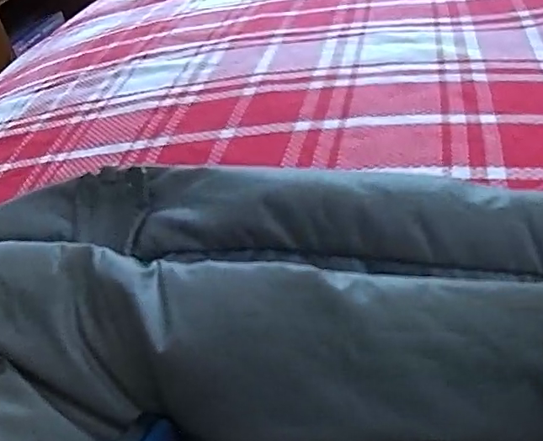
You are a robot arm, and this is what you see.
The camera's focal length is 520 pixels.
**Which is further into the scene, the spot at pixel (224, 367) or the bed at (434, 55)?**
bed at (434, 55)

